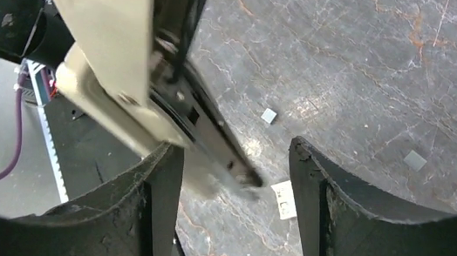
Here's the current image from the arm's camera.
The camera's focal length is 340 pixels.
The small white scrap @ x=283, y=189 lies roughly 0.173 m from the fingertips.
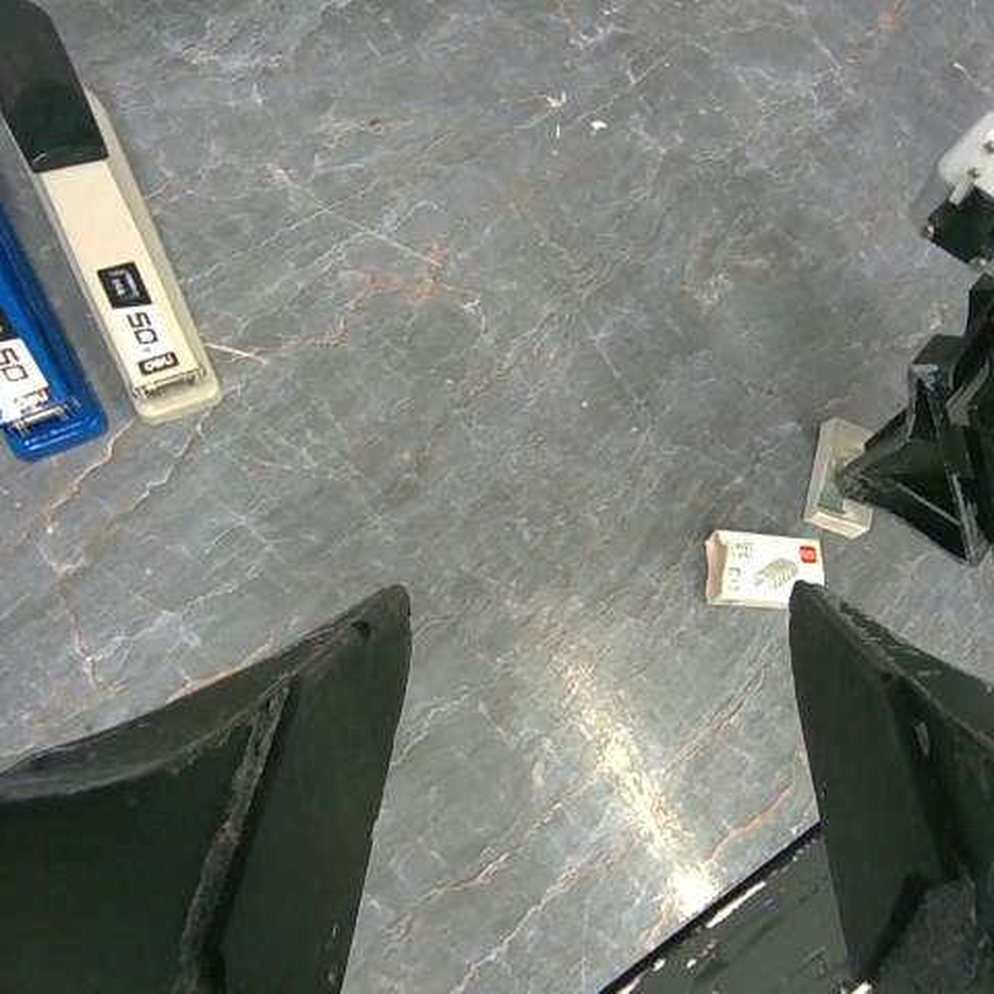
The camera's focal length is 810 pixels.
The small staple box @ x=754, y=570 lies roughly 0.228 m from the fingertips.
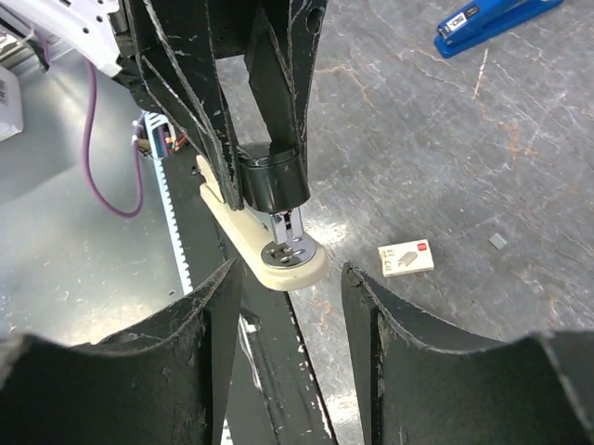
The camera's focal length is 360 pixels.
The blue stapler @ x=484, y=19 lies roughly 0.425 m from the fingertips.
